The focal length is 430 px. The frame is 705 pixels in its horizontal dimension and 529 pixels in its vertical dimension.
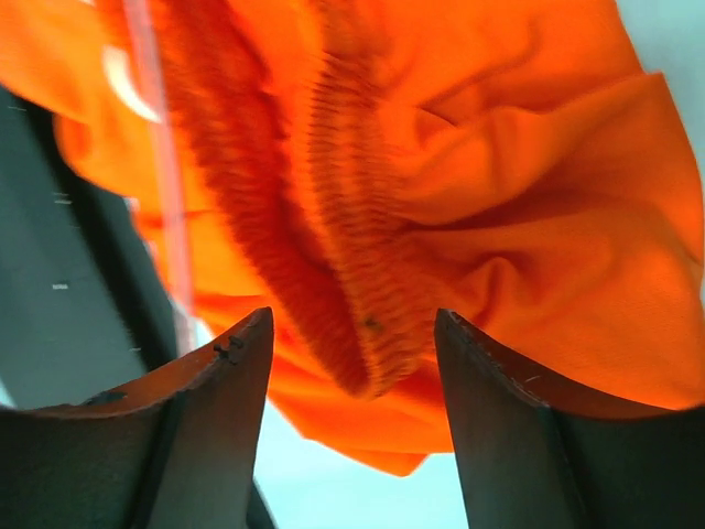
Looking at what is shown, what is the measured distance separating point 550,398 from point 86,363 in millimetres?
312

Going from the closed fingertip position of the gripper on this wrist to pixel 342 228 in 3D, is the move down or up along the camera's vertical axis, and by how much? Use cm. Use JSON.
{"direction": "up", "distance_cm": 3.2}

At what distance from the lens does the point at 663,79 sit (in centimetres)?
17.2

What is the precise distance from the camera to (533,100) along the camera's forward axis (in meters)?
0.179

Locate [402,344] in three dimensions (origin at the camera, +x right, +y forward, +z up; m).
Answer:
(0.019, 0.180, -0.032)

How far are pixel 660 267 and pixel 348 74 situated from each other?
14.8 centimetres

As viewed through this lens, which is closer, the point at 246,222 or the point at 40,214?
the point at 246,222

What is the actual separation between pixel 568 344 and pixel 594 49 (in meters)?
0.121

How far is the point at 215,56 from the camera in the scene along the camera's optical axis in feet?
0.561

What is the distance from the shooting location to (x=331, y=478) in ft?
0.953

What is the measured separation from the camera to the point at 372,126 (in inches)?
7.04

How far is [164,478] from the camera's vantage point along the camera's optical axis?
6.5 centimetres

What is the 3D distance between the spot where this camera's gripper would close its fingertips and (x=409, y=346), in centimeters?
4.3

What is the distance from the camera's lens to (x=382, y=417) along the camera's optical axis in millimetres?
232

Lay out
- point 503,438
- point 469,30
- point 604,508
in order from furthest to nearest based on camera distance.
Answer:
point 469,30 > point 503,438 > point 604,508

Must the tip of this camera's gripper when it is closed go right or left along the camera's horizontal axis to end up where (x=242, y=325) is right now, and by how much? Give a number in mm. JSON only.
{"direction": "left", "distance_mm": 32}

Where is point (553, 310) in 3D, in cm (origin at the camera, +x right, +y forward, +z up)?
(8.4, 18.3, -1.9)

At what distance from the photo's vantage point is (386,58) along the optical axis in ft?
0.591

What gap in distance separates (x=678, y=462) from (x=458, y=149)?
6.06 inches

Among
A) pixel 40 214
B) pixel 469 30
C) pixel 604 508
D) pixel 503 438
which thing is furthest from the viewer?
pixel 40 214

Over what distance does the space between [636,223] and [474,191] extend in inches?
2.66

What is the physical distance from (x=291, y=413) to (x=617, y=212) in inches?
7.75

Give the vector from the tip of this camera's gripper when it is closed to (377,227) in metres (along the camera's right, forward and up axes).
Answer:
(0.010, 0.032, 0.033)

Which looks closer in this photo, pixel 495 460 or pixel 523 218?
pixel 495 460

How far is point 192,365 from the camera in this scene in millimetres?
94

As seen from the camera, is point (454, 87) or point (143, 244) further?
point (143, 244)

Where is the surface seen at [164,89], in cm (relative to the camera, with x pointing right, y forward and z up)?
(-7.2, 16.0, 6.6)
